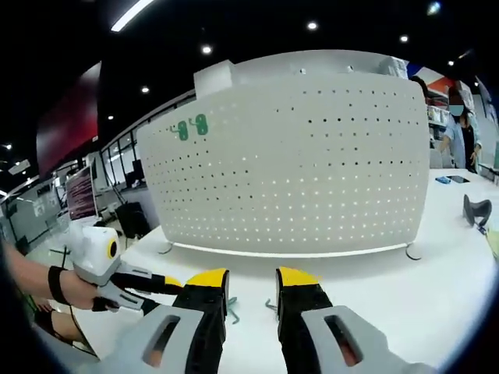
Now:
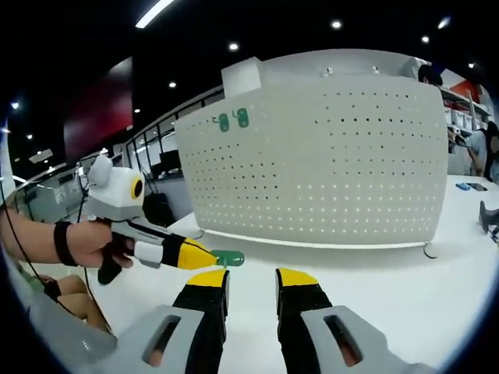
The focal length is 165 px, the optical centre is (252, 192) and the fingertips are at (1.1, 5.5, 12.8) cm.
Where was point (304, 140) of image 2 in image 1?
[275, 145]
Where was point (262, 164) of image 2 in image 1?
[234, 172]
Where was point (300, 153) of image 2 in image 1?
[272, 159]
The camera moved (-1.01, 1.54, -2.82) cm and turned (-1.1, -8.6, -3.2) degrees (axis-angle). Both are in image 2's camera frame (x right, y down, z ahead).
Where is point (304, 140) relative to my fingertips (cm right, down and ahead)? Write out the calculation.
In image 1: (275, 145)
Lens distortion: small
Without the rotation = (275, 145) rotated by (1.1, 8.6, 3.2) degrees = (304, 142)
Parallax in y = 142 − 140 = 2 px, too small to triangulate
Depth by eye ≈ 30.1 cm
Right of the camera ≈ 10.2 cm
Down from the camera ≈ -10.2 cm
Offset = (right, down, depth) − fingertips = (10.2, -10.2, 30.1) − (1.1, 5.5, 12.8) = (9.1, -15.7, 17.3) cm
Between the fingers? no
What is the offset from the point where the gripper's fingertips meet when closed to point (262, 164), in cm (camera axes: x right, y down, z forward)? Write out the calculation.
In image 1: (234, 172)
Lens distortion: small
Without the rotation = (234, 172) rotated by (1.1, 8.6, 3.2) degrees = (260, 169)
Parallax in y = 169 − 164 = 5 px, too small to triangulate
Depth by eye ≈ 36.1 cm
Right of the camera = (x − centre x) × depth ÷ focal length = (262 − 252) × 36.1 ÷ 165 = 2.2 cm
Down from the camera = (y − centre y) × depth ÷ focal length = (164 − 192) × 36.1 ÷ 165 = -6.1 cm
Offset = (right, down, depth) − fingertips = (2.2, -6.1, 36.1) − (1.1, 5.5, 12.8) = (1.1, -11.6, 23.3) cm
Between the fingers? no
